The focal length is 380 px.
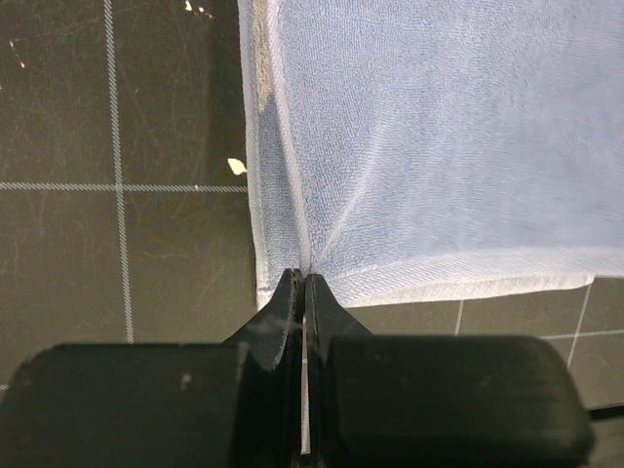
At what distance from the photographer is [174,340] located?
8.61 inches

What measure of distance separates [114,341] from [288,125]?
15.1 cm

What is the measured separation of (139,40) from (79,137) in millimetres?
54

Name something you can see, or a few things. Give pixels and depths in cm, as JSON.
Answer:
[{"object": "towel", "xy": [430, 145], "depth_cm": 20.5}]

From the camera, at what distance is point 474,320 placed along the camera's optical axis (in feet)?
0.87

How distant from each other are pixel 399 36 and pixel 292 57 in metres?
0.06

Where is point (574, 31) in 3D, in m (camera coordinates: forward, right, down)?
(0.211, 0.146, -0.114)

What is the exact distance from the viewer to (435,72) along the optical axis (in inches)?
7.85

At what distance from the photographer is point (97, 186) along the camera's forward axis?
18.8 cm

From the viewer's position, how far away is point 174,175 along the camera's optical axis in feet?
0.64

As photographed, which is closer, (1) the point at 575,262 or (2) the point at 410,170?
(2) the point at 410,170

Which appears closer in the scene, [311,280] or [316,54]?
[311,280]

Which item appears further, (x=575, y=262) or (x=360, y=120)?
(x=575, y=262)

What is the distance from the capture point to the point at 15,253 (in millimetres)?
187

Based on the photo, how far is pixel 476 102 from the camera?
207mm

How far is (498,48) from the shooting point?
0.667 ft

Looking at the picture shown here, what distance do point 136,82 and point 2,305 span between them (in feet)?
0.43

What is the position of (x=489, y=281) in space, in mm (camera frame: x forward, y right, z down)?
(234, 109, 28)
